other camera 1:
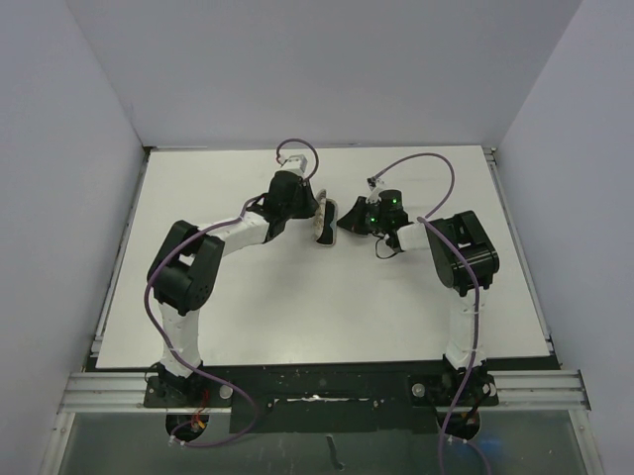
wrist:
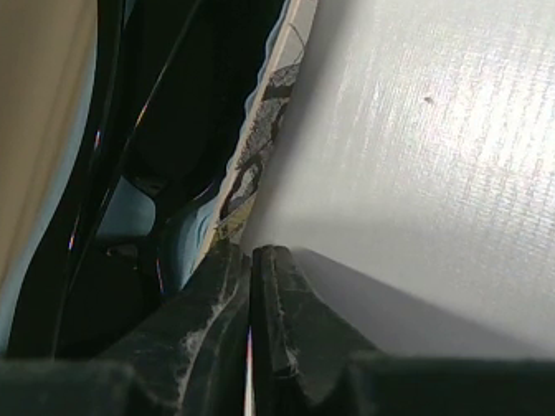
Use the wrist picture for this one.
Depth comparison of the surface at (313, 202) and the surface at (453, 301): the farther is the surface at (313, 202).
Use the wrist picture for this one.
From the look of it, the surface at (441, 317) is 129 millimeters from the camera.
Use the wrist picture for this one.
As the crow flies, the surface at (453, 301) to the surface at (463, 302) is 2 millimeters.
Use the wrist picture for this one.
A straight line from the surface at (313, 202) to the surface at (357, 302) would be 25 millimeters long.
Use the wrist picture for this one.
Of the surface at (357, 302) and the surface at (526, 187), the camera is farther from the surface at (357, 302).
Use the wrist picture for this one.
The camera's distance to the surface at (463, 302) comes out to 126 millimeters.
